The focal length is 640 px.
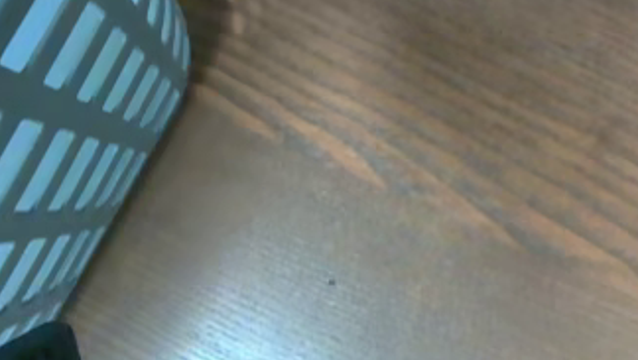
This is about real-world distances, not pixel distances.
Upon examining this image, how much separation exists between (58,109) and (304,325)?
0.611ft

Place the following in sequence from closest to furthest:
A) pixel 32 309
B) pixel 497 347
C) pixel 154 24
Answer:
1. pixel 154 24
2. pixel 32 309
3. pixel 497 347

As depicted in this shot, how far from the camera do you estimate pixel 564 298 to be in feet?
1.056

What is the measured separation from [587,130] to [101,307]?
0.267 m

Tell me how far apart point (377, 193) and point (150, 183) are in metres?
0.117

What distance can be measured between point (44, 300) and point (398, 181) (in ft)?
0.557

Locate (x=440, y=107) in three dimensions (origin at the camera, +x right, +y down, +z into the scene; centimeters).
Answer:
(6.5, -3.9, 33.3)

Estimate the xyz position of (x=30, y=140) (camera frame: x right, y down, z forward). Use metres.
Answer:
(-0.076, -0.011, 0.177)

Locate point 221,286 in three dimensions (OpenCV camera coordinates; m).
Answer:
(-0.048, 0.053, 0.335)

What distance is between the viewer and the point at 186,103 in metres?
0.343

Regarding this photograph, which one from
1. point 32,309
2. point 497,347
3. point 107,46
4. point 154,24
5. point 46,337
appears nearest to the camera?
point 46,337

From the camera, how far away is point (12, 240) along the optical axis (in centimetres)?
19.9

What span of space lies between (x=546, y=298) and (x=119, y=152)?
0.217 metres

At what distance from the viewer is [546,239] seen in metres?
0.324

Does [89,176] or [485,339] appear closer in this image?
[89,176]

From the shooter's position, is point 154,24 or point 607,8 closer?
point 154,24

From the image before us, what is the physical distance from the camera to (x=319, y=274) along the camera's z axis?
0.332 meters

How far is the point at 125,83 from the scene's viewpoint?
221 mm

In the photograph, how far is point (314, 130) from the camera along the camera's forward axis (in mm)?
337

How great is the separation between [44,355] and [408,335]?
253 millimetres

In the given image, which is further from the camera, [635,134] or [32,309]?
[635,134]

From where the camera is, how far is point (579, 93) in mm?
329

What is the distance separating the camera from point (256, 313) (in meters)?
0.332
